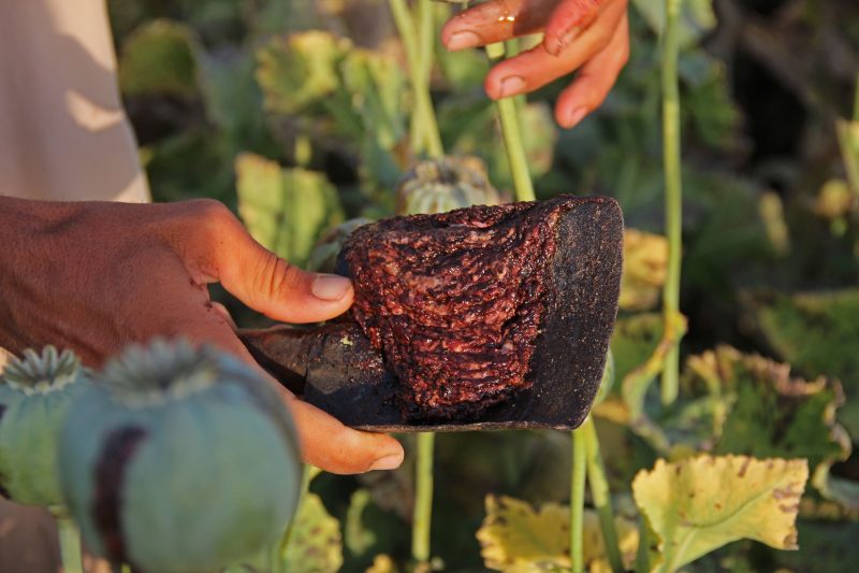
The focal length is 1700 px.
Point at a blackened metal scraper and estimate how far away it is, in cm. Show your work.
Location: (555, 347)
Edge pixels: (291, 389), (620, 283)
Size in pixels = sqrt((620 - 291)**2 + (389 - 283)**2) = 346 px
Real size ~ 12.6 cm
Depth = focal length * real size / size in pixels = 1700 * 12.6 / 346 = 61.9 cm
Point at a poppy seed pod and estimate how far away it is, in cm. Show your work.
Location: (445, 186)
Edge pixels: (396, 192), (489, 180)
Size in pixels = sqrt((489 - 396)**2 + (192 - 180)**2) = 94 px
Real size ~ 4.1 cm
Depth = focal length * real size / size in pixels = 1700 * 4.1 / 94 = 74.1 cm
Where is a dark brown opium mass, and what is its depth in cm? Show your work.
Location: (456, 302)
Edge pixels: (409, 418), (493, 208)
Size in pixels = sqrt((493 - 409)**2 + (418 - 208)**2) = 226 px
Real size ~ 8.5 cm
Depth = focal length * real size / size in pixels = 1700 * 8.5 / 226 = 63.9 cm
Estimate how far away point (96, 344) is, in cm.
58.5
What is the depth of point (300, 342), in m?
0.644
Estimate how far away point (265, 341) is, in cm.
64.6
